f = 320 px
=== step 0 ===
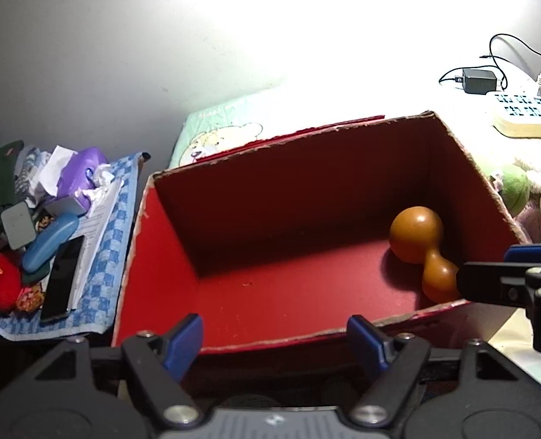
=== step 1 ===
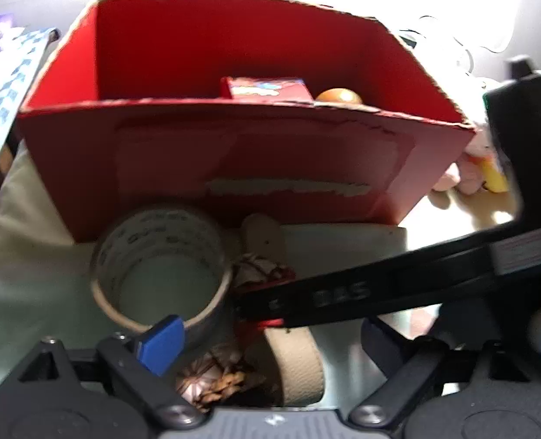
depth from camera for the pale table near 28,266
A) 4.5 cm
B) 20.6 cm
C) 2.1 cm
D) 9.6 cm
B
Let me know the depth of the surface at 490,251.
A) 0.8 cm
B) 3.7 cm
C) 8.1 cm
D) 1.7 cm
C
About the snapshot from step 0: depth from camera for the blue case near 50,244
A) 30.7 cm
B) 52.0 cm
B
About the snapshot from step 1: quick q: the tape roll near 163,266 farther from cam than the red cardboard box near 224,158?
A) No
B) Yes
B
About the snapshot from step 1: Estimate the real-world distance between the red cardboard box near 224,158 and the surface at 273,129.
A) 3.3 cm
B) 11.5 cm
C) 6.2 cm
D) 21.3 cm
A
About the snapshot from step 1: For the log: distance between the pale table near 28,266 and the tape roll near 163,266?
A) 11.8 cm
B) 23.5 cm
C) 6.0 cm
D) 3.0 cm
A
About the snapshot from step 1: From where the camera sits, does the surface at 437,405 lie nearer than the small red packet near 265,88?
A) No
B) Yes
B
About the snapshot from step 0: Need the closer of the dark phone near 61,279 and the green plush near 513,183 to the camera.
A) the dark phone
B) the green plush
B
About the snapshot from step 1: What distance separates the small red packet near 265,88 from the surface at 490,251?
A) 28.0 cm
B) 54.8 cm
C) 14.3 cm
A
